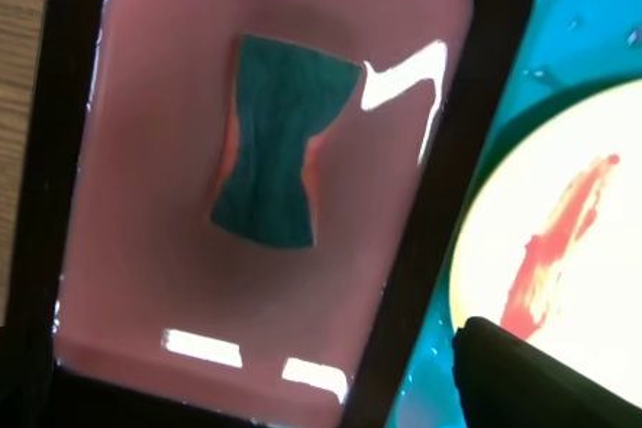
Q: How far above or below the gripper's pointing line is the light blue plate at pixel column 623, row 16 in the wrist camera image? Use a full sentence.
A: To bring the jaws onto the light blue plate at pixel column 623, row 16 vertically in the wrist view, the gripper should travel 43 mm up.
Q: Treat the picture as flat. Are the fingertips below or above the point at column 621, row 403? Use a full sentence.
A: In the picture, the fingertips are above the point at column 621, row 403.
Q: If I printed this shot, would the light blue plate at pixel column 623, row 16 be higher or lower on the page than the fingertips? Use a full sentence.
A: The light blue plate at pixel column 623, row 16 is higher in the shot.
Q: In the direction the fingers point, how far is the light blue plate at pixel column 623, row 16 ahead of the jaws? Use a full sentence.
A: Looking down the gripper's axis, the fingertips are behind the light blue plate at pixel column 623, row 16 by 145 mm.
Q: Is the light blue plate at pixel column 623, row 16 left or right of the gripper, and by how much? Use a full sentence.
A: The left/right gap between the gripper fingers and the light blue plate at pixel column 623, row 16 measures 165 mm right.
